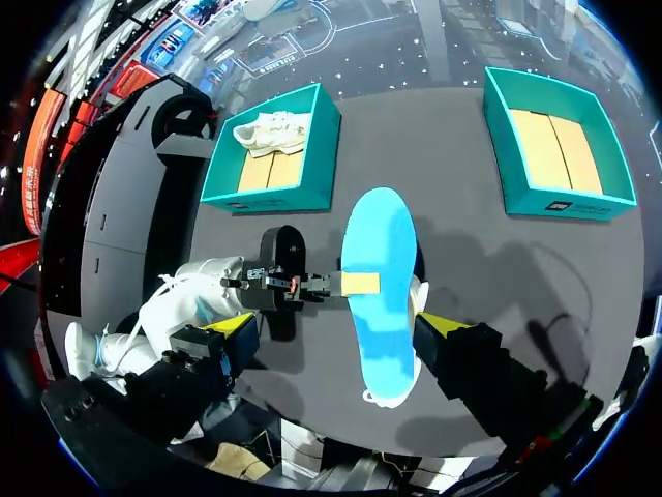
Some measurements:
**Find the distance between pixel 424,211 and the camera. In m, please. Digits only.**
0.435

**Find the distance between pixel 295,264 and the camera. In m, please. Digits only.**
0.289

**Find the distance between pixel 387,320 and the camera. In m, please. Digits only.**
0.215

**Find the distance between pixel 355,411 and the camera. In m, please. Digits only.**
0.404

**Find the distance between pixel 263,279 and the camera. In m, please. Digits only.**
0.210

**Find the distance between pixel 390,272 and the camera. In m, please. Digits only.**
0.228

